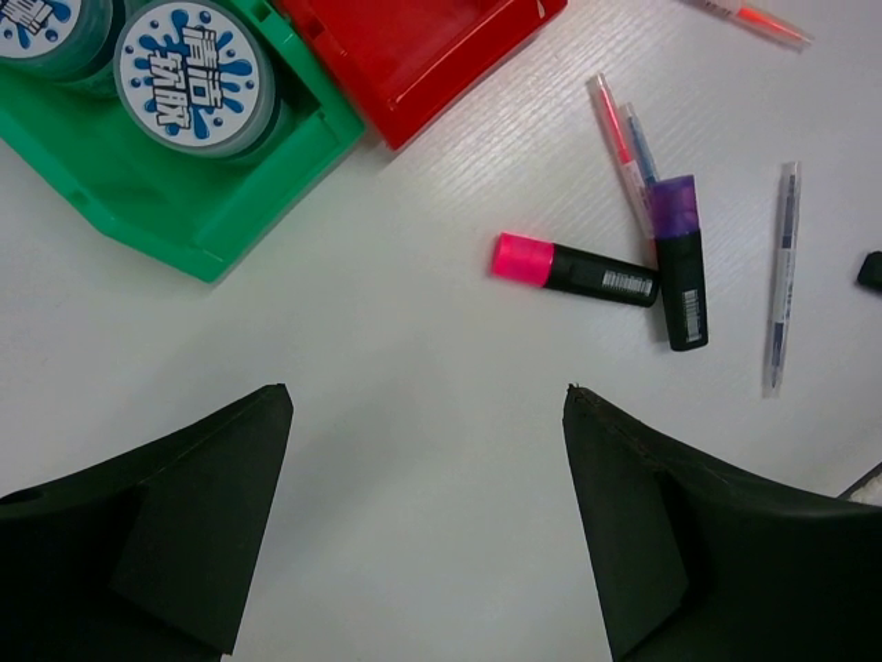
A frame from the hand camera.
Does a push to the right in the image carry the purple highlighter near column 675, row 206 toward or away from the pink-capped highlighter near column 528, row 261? away from
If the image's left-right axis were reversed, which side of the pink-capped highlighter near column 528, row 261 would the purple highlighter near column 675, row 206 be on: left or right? left
